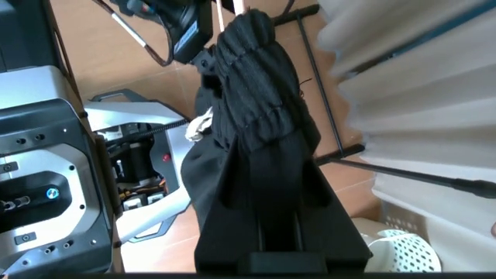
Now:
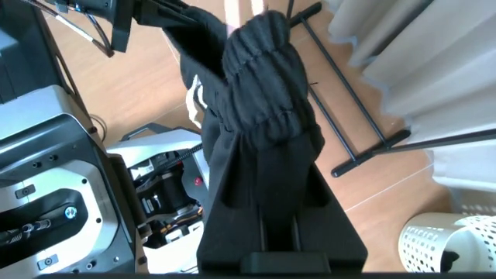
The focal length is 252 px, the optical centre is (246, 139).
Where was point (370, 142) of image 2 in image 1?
[330, 149]
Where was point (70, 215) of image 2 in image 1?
[51, 196]
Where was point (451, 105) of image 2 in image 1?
[402, 136]
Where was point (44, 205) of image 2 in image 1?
[26, 184]
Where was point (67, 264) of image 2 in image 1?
[44, 242]
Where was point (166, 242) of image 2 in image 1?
[123, 208]
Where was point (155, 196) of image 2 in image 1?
[119, 162]
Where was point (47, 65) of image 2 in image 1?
[45, 42]
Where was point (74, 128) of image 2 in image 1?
[66, 112]
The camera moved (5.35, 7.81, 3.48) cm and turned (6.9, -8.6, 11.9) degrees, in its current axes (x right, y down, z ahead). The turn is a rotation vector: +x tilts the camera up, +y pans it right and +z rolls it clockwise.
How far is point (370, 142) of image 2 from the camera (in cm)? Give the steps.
Same point in image 1: (330, 149)
Lens distortion: small
Without the rotation = (330, 149) rotated by (-6.9, 8.6, -11.9) degrees = (379, 158)
Parallax in y = 158 - 142 = 16 px
Pixels from centre = 158 - 139 = 19 px
Depth = (focal length * move down - pixels from centre * move ahead) / parallax = (252 * 7.81 - 19 * 3.48) / 16 = (1968.12 - 66.12) / 16 = 1902 / 16 = 118.9 cm
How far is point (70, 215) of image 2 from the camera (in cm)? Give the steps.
Same point in image 1: (51, 196)
Lens distortion: small
Without the rotation = (51, 196) rotated by (-6.9, 8.6, -11.9) degrees = (116, 256)
Parallax in x = 116 - 70 = 46 px
Pixels from centre = 116 - 246 = -130 px
Depth = (focal length * move right - pixels from centre * move ahead) / parallax = (252 * 5.35 - (-130) * 3.48) / 46 = (1348.2 - (-452.4)) / 46 = 1800.6 / 46 = 39.1 cm
